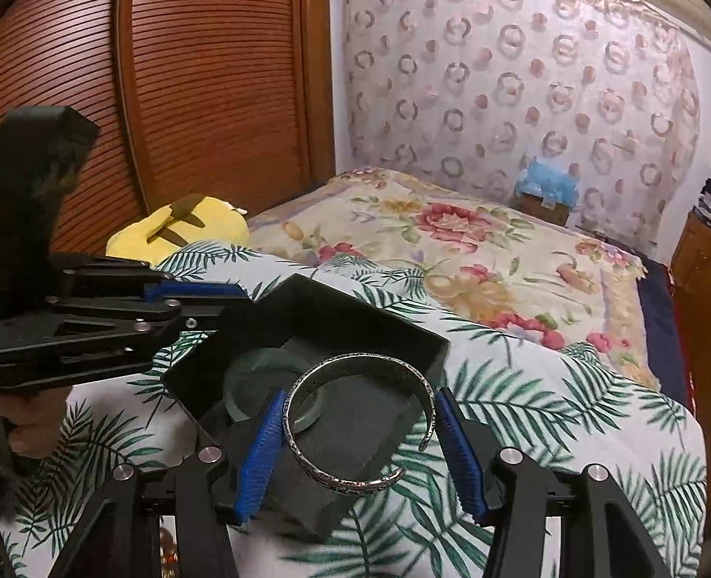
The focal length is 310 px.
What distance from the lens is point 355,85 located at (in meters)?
1.84

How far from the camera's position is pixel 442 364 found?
0.17 metres

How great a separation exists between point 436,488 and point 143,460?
20.7 centimetres

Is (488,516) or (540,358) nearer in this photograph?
(488,516)

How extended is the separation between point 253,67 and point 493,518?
1219 millimetres

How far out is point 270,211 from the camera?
0.99 meters

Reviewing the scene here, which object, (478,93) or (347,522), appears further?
(478,93)

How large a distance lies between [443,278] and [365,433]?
24.95 inches

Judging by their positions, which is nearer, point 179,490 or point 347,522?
point 179,490

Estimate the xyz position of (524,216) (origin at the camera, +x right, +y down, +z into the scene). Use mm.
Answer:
(665, -301, 1086)

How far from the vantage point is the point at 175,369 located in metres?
0.17

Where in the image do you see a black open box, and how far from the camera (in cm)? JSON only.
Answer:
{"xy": [311, 310], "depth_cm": 23.4}

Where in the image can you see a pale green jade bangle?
(256, 381)

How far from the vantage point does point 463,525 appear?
13.3 cm

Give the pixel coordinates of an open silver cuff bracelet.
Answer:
(357, 416)

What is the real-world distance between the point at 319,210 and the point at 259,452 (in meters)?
1.01

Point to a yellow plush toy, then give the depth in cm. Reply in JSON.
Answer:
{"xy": [185, 224], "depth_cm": 62.3}

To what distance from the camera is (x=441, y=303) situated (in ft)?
2.27

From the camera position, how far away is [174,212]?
0.61 metres

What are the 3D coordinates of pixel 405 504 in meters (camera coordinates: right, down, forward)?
(0.029, 0.124, 0.148)

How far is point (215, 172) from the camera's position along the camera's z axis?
35.81 inches

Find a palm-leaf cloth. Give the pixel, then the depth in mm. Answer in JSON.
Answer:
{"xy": [539, 411], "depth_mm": 186}
